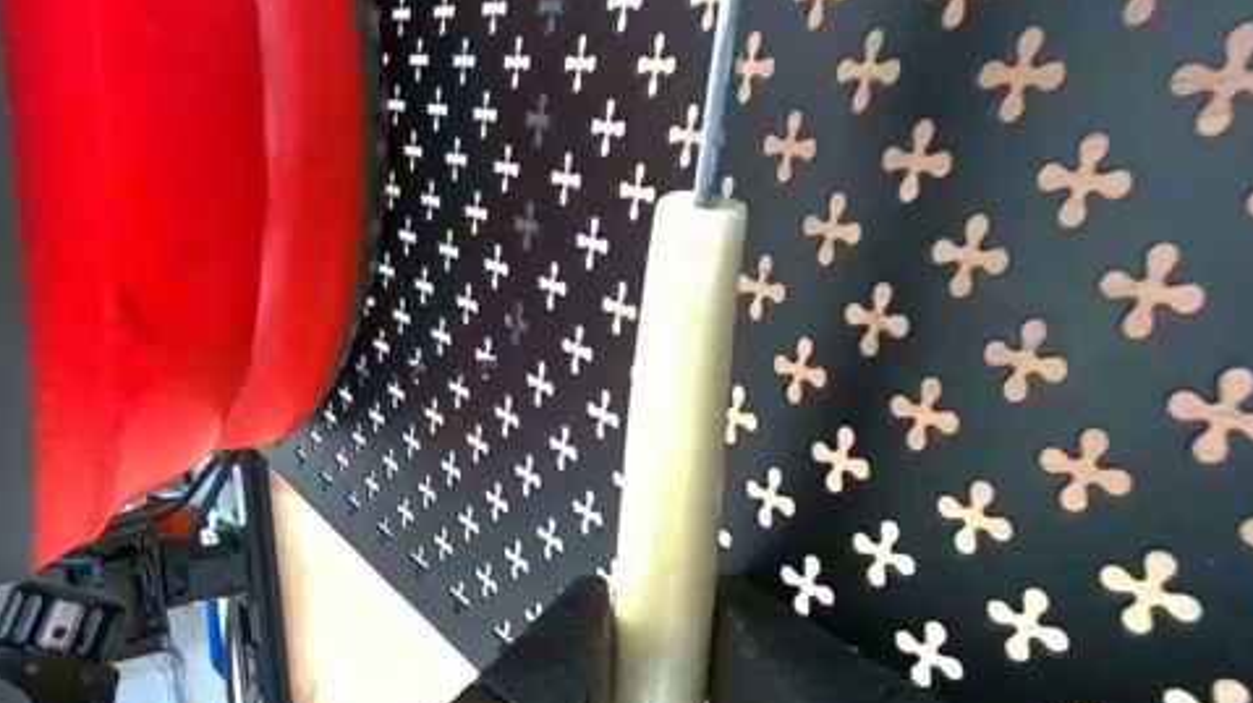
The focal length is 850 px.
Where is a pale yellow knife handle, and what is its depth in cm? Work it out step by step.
Location: (668, 461)
Edges: (619, 559), (716, 567)
Span in the image = √((716 - 619)² + (567 - 559)²) = 97 px
True span ≈ 1.1 cm
Distance from the camera = focal length · true span / span in the image = 850 · 1.1 / 97 = 9.6 cm
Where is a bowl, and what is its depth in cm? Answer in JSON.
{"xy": [160, 252], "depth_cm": 12.5}
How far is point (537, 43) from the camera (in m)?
0.128
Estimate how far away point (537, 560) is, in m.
0.143
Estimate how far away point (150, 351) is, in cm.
13.2
